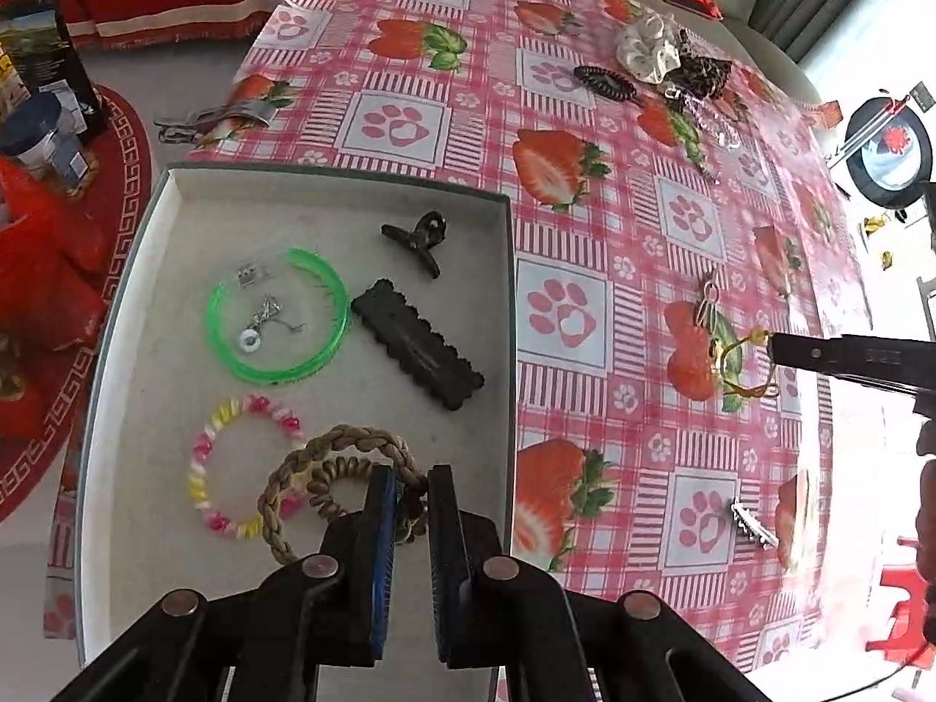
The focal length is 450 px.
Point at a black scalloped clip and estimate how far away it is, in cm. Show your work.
Pixel: (406, 335)
Opposite edges: (364, 292), (467, 398)
Size in pixels = √((467 − 364)² + (398 − 292)²) = 148 px
Actual size ≈ 7.9 cm
Distance = focal length × actual size ÷ size in pixels = 450 × 7.9 ÷ 148 = 24.0 cm
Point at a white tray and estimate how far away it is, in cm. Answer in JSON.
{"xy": [144, 545], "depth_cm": 19.5}
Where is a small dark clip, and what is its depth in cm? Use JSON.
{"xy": [430, 230], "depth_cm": 25.2}
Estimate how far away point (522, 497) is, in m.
0.238
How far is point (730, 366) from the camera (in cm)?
28.5
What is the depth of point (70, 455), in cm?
18.5
